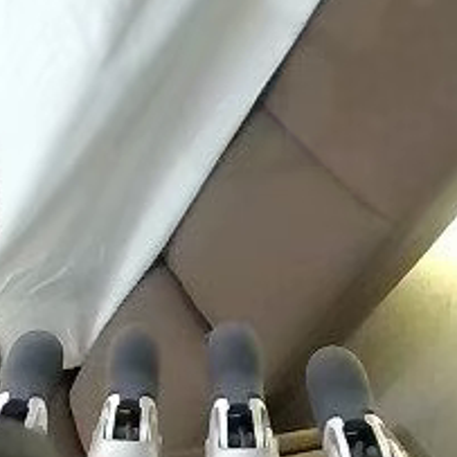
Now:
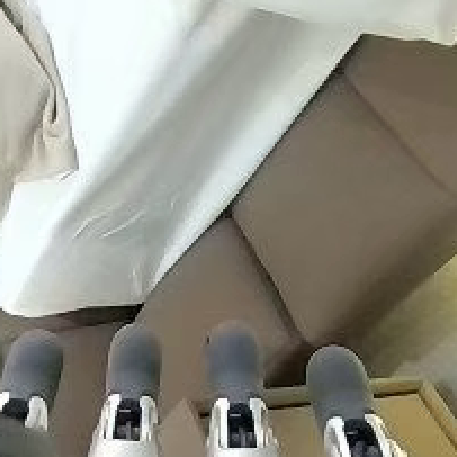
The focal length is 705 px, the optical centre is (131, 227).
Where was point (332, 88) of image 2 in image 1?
[253, 126]
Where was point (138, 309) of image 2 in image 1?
[76, 372]
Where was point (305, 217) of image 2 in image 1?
[240, 255]
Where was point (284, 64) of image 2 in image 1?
[205, 99]
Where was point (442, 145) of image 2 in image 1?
[370, 168]
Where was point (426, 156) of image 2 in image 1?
[355, 181]
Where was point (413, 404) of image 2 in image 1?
hidden
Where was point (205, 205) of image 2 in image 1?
[138, 252]
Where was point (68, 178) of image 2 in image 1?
out of view
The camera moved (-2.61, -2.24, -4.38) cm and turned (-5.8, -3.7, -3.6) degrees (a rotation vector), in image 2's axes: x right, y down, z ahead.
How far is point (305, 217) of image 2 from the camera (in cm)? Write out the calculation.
Same point in image 1: (240, 255)
Lens distortion: small
Corrected for the turn = (240, 255) rotated by (5.8, 3.7, 3.6) degrees = (287, 192)
Shift in y = 192 − 217 = -25 px
Pixels from centre = 192 − 227 = -35 px
Depth = (focal length × move down − pixels from centre × move ahead) / shift = (705 × (-2.24) − (-35) × (-4.38)) / (-25) = (-1579.2 − 153.3) / (-25) = -1732.5 / (-25) = 69.3 cm
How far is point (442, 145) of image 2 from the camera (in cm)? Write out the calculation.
Same point in image 1: (370, 168)
Lens distortion: too large to triangulate
Depth ≈ 58.1 cm
